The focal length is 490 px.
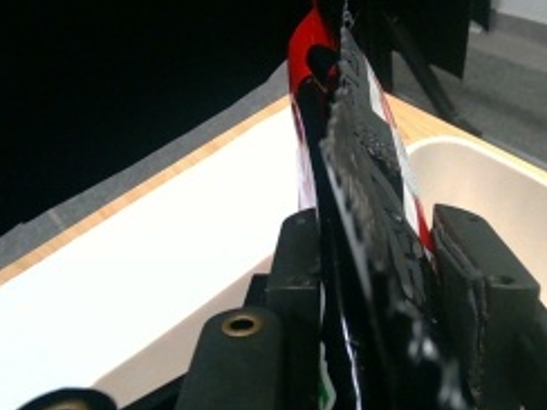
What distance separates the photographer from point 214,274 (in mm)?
354

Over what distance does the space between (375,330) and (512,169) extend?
195 millimetres

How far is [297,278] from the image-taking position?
8.0 cm

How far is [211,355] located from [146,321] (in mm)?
286

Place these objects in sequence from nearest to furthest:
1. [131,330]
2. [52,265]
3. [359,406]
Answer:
1. [359,406]
2. [131,330]
3. [52,265]

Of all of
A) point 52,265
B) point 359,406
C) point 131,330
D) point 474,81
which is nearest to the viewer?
point 359,406

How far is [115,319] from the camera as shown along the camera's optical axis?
34.4 centimetres

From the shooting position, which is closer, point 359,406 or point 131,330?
point 359,406

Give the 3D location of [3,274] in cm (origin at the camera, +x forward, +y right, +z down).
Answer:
(41.4, -21.2, 5.6)

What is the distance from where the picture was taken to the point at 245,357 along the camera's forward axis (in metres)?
0.066

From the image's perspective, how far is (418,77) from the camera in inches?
53.11

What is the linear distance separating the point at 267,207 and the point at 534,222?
0.208m

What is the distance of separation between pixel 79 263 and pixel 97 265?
0.016m

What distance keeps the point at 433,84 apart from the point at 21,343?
4.080ft

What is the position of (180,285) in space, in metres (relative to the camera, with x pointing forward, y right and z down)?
(0.354, -0.064, 0.057)

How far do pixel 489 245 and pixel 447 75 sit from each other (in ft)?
5.170

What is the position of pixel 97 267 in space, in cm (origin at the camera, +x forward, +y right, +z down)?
(38.1, -12.9, 4.7)

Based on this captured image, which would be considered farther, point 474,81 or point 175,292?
point 474,81

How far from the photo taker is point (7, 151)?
0.673 metres

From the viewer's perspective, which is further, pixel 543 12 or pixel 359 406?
pixel 543 12

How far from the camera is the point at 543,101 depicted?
1339mm

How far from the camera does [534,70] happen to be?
1.443 metres

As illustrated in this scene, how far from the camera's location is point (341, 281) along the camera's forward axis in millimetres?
79
